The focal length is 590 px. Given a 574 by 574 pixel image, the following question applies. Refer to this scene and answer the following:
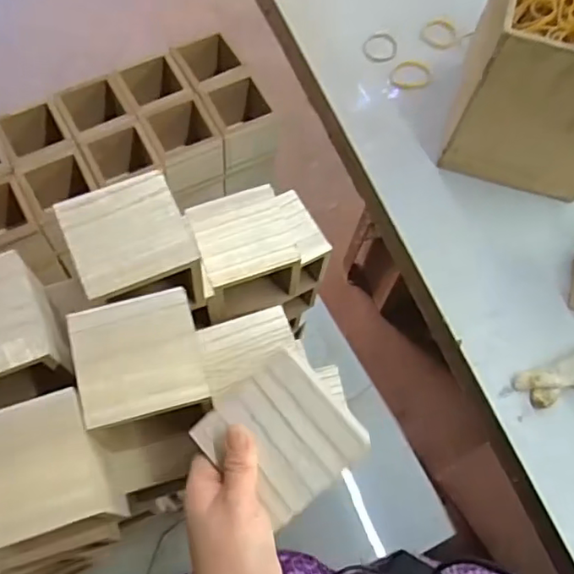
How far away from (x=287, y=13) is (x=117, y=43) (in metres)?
1.193

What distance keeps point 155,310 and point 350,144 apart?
0.564 metres

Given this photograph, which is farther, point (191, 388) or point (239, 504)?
point (191, 388)

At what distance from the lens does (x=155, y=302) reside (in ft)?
1.420

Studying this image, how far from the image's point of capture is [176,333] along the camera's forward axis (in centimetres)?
42.1

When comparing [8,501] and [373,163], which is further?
[373,163]

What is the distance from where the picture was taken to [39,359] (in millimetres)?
411

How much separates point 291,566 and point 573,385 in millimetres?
447

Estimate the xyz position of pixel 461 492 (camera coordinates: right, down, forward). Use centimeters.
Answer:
(40.9, 48.2, 134.8)

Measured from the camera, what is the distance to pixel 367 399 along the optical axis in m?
1.008

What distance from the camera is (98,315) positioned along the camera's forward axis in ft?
1.405

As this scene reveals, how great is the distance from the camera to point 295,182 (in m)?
1.903

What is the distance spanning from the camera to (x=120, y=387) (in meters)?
0.405

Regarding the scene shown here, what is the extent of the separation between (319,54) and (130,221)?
635mm

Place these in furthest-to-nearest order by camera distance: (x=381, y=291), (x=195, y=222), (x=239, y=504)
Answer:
1. (x=381, y=291)
2. (x=195, y=222)
3. (x=239, y=504)

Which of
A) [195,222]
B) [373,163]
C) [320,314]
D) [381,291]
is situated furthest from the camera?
[381,291]

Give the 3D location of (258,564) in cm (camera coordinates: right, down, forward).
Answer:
(-1.8, 17.2, 34.8)

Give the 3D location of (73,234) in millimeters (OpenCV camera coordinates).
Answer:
(-165, -40, 455)

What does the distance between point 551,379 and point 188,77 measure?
65.8 centimetres

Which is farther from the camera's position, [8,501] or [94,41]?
[94,41]

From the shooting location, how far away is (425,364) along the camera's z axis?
5.255 feet

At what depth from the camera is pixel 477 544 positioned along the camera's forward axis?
1.295 m

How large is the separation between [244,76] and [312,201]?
98.3 cm
